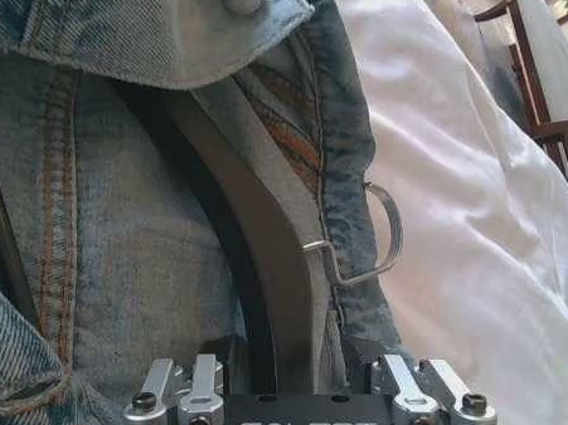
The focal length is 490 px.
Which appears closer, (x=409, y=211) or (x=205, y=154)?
(x=205, y=154)

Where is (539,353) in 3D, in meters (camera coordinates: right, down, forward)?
(0.221, 0.123, 0.426)

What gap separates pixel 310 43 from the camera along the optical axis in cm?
26.1

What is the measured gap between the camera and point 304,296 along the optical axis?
0.229m

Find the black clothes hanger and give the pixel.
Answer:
[263,248]

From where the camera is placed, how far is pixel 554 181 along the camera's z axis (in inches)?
26.30

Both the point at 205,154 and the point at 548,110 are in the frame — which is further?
the point at 548,110

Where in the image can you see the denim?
[59, 209]

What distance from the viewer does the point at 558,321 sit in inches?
18.97

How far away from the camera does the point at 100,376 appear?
0.155 metres

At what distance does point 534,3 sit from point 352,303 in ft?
11.507

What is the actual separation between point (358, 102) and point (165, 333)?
16.9 cm

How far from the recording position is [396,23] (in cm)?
41.7

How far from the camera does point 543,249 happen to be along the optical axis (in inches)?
22.26

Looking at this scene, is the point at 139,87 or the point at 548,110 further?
the point at 548,110

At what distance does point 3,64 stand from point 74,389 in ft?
0.388

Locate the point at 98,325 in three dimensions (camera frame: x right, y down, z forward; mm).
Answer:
(-62, 38, 162)

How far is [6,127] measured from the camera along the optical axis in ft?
0.561

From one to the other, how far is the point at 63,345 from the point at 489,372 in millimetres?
323
